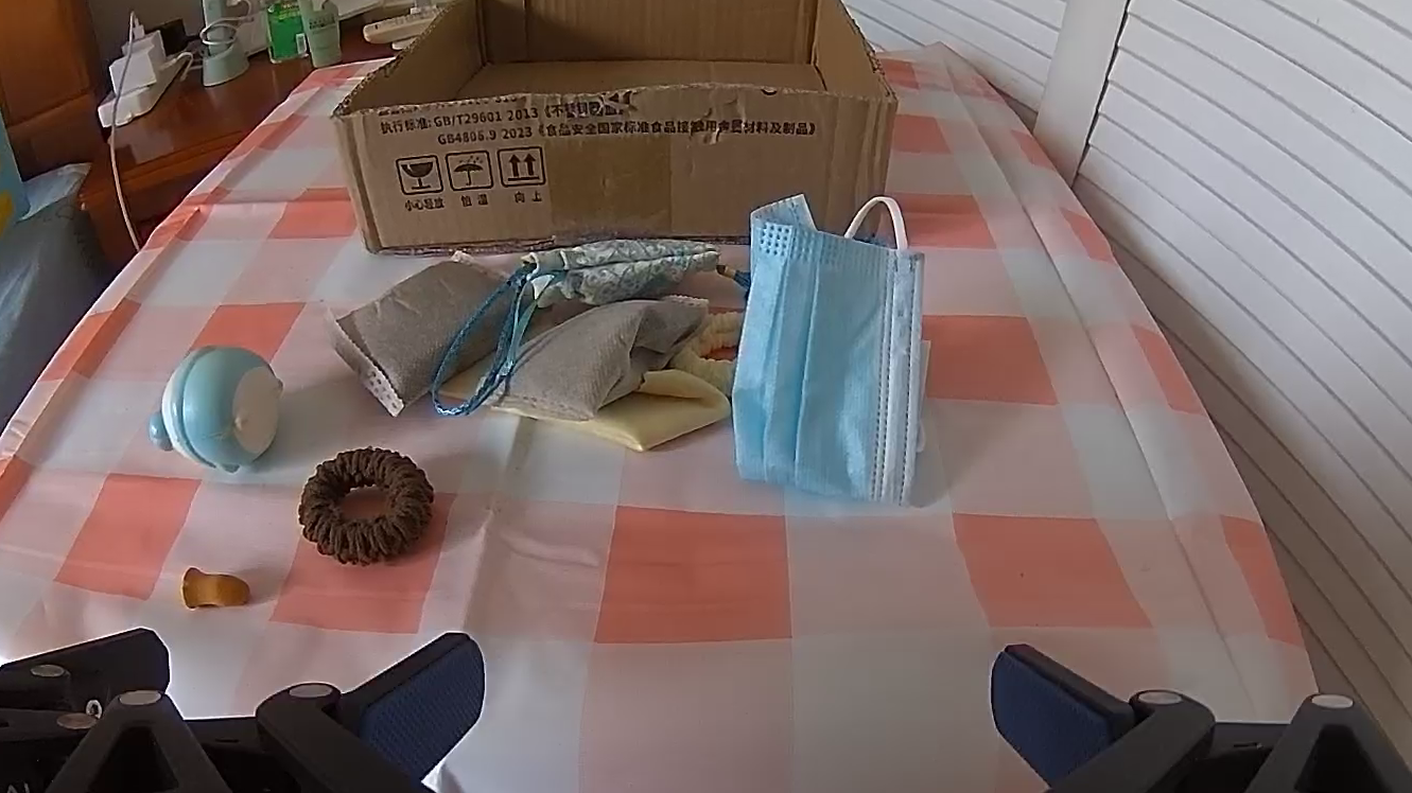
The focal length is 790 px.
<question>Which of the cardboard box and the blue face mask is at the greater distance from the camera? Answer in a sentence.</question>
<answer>The cardboard box is more distant.</answer>
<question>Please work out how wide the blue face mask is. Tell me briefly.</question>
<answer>Just about 2.5 inches.</answer>
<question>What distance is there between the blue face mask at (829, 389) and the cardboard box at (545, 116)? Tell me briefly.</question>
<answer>Roughly 6.9 inches in a straight line.</answer>
